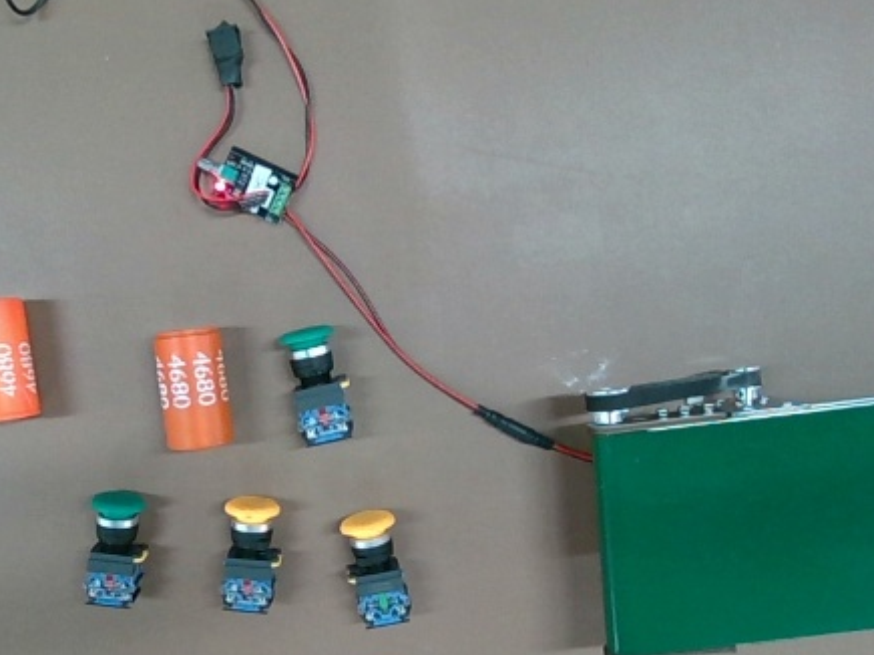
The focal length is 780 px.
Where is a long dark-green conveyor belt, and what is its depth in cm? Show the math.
Position in the image: (780, 531)
Edge pixels: (774, 407), (790, 637)
Size in the image = √((790 − 774)² + (637 − 407)²) = 231 px
Physical size ≈ 14.9 cm
Depth = focal length × physical size / size in the image = 780 × 14.9 / 231 = 50.3 cm
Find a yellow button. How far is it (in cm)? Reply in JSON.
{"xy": [374, 563], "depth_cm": 54.4}
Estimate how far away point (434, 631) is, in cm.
57.8
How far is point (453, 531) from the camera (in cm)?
56.6
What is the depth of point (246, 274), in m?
0.541
